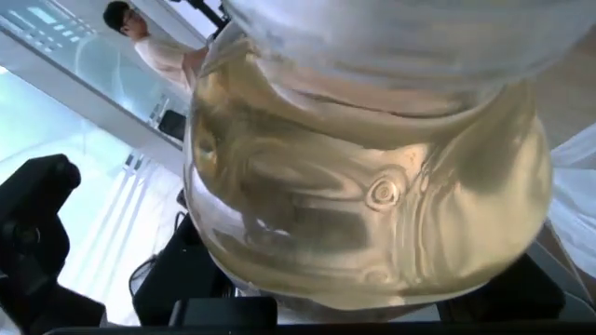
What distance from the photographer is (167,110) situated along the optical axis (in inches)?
137.58

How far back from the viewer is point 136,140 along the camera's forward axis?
271.6 cm

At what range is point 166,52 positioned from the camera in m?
2.346

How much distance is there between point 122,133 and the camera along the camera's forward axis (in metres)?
2.641

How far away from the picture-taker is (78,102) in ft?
7.898

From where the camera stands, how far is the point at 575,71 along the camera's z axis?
560 millimetres

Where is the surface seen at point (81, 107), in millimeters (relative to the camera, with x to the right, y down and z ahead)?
(-1731, -480, 2427)

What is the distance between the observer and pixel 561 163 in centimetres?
38.9

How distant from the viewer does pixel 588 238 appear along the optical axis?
34.6 cm

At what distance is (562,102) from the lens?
0.543m

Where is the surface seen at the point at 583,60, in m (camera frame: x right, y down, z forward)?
(0.534, -0.198, 0.560)

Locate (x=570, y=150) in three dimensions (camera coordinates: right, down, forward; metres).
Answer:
(0.348, -0.021, 0.382)
